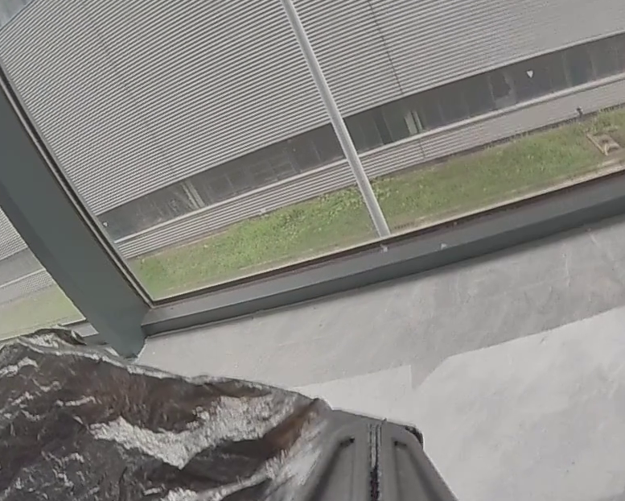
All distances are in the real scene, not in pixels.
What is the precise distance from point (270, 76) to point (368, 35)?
0.188 meters

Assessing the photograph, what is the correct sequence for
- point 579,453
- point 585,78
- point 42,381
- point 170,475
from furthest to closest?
point 585,78, point 579,453, point 42,381, point 170,475

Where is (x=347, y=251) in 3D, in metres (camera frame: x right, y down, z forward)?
(0.075, 0.003, 0.896)

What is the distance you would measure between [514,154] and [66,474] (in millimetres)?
806

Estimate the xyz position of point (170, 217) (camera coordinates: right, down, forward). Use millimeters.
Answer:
(-312, -68, 906)

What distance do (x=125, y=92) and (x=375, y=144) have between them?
0.496 meters

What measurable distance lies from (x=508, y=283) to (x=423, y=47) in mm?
460

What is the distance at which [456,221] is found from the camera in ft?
2.701

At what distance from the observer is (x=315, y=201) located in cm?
83.9

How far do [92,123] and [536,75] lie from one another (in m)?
0.872

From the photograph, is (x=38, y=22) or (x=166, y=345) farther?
(x=166, y=345)

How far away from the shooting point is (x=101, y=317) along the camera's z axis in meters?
0.913

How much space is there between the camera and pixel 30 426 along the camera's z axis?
13.1 cm

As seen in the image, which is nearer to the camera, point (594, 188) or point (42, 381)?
point (42, 381)

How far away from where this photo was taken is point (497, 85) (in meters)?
0.661

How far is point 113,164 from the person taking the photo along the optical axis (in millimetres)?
847

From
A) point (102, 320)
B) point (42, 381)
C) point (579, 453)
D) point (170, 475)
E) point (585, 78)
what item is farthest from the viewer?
point (102, 320)

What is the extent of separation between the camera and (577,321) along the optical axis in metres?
0.603

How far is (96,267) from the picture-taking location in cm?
92.0

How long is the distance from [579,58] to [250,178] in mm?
670

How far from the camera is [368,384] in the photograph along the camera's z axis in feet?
2.308

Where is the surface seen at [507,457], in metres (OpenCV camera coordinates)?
(0.254, 0.286, 0.499)

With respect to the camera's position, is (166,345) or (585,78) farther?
(166,345)
